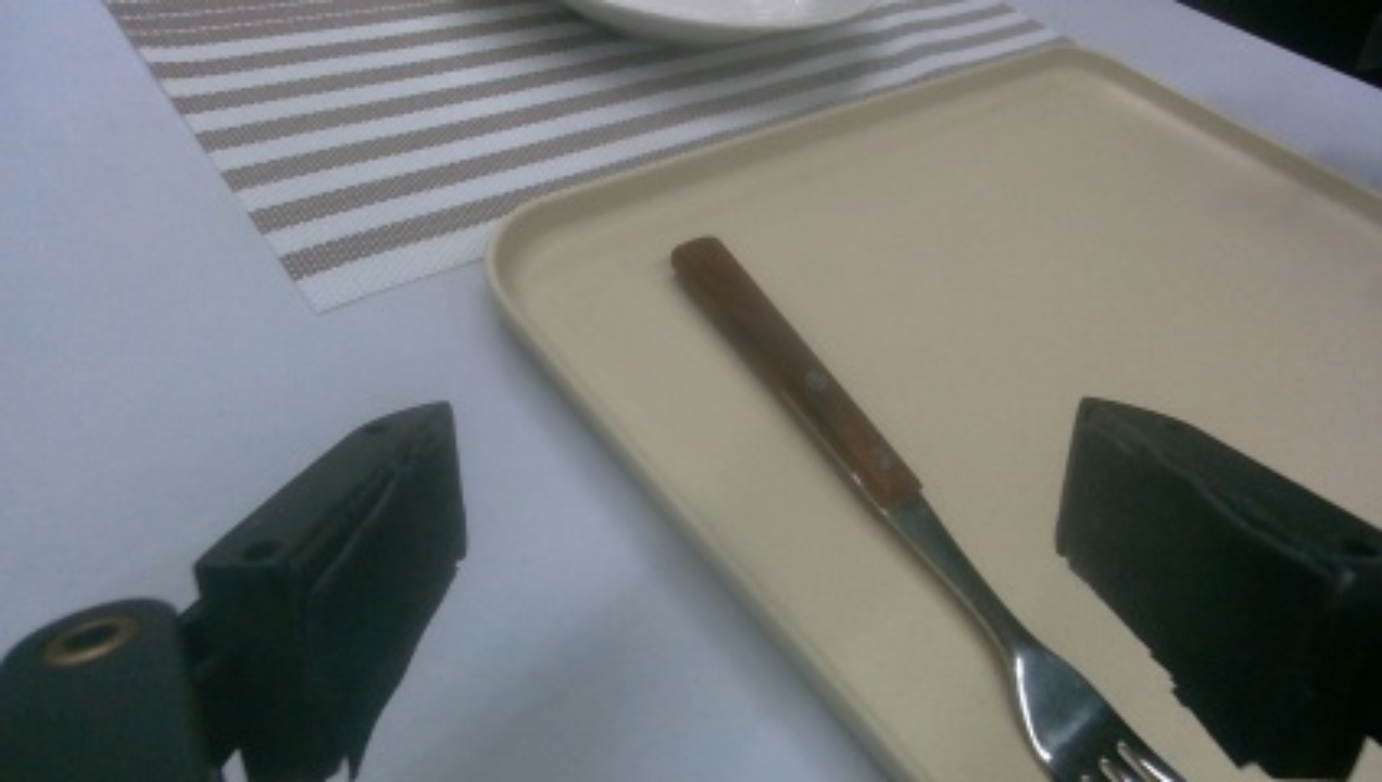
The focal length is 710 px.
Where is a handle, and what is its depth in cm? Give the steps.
Pixel: (718, 281)
Edges: (774, 390), (814, 356)
Apparent size = sqrt((814 - 774)^2 + (390 - 356)^2) = 52 px
True size ≈ 1.4 cm
Depth = focal length * true size / apparent size = 710 * 1.4 / 52 = 19.1 cm
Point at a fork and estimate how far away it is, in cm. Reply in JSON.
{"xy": [1087, 744], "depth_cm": 14.5}
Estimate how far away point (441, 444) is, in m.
0.088
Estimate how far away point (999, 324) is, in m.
0.234
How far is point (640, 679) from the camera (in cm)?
14.3
